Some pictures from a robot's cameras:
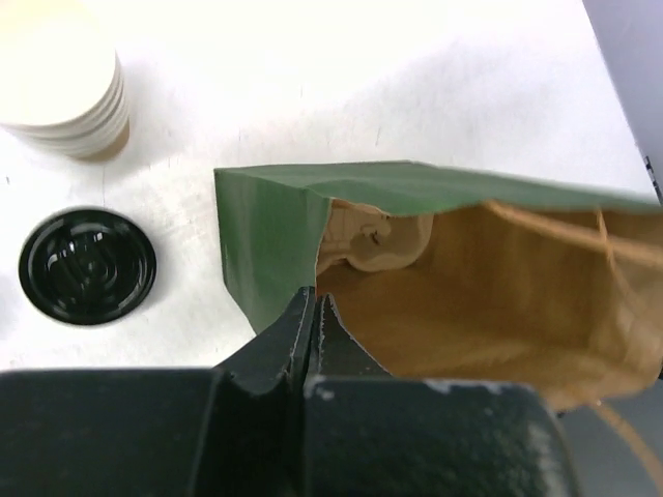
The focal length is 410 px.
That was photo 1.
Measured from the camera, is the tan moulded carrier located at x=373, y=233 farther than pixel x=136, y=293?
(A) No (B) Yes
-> B
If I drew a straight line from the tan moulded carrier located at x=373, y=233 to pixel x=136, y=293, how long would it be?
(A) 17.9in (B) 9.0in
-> B
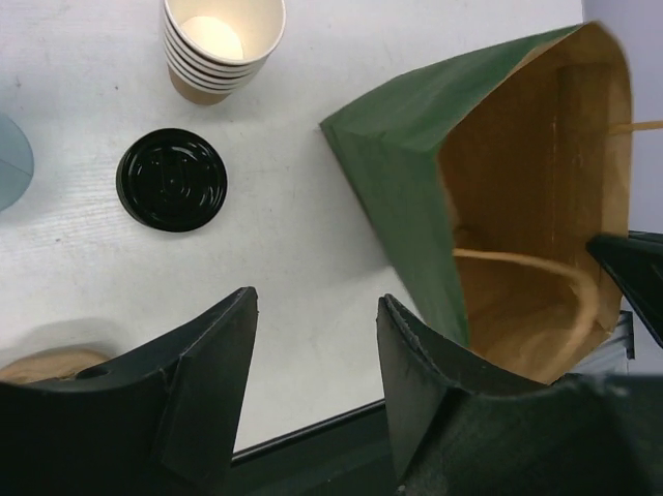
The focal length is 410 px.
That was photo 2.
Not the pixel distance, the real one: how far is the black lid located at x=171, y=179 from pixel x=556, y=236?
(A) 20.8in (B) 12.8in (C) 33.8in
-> B
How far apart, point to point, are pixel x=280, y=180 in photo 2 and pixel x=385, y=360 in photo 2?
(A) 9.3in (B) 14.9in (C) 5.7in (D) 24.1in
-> B
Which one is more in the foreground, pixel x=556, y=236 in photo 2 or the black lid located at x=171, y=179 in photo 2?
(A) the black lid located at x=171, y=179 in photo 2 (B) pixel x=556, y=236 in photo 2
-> B
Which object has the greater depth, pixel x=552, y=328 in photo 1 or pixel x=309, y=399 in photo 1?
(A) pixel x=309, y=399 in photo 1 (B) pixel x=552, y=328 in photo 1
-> B
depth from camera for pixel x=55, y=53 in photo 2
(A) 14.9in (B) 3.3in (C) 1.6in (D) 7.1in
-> A
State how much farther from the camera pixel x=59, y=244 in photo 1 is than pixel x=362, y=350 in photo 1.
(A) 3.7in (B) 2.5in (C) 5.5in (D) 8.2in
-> D
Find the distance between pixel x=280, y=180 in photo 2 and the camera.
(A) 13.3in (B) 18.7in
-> B
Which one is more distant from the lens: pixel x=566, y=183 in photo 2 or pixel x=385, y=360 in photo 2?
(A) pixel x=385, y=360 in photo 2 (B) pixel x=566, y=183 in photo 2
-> B
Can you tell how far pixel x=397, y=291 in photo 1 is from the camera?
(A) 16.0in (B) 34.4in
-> A
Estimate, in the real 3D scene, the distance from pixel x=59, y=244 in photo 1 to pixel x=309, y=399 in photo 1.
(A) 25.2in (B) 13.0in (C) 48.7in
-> B
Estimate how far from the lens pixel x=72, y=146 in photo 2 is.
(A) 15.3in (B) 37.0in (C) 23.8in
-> A
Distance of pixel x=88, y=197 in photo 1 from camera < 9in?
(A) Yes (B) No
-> B
